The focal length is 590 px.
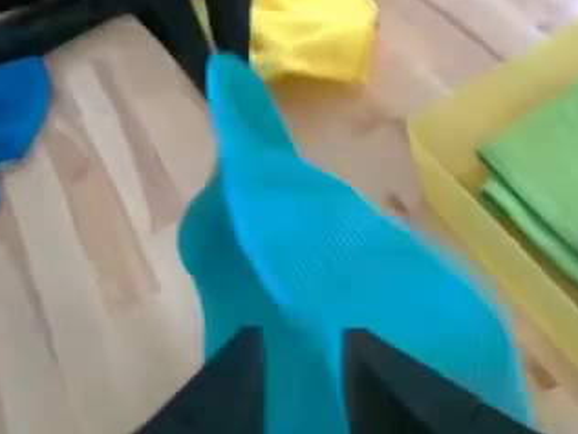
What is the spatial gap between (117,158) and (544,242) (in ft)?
1.101

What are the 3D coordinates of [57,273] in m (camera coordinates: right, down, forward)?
(-0.178, 0.044, 0.448)

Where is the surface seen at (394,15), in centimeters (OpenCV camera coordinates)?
(9.0, -17.4, 53.2)

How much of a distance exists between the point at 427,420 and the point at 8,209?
49.8cm

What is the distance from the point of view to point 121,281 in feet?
1.413

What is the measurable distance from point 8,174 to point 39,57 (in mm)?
148

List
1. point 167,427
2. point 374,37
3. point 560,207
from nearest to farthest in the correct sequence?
point 167,427 → point 560,207 → point 374,37

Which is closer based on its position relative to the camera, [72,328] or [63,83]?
[72,328]

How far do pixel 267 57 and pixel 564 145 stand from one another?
229 millimetres

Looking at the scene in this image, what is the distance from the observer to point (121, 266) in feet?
1.438

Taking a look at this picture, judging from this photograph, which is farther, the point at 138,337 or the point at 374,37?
the point at 374,37

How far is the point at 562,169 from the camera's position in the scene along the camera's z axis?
15.37 inches

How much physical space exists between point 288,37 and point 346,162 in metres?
0.125

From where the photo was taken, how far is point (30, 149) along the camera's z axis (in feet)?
1.750

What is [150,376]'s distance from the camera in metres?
0.383

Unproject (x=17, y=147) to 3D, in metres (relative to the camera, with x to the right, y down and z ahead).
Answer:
(-0.244, -0.062, 0.526)

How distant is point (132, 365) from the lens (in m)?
0.390

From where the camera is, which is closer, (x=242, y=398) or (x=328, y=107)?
(x=242, y=398)

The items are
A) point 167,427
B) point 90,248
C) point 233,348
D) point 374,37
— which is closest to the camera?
point 167,427

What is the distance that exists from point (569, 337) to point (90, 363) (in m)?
0.297

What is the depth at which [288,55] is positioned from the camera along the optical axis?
0.476 meters

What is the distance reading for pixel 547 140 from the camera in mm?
401

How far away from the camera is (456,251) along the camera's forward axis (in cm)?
39.0
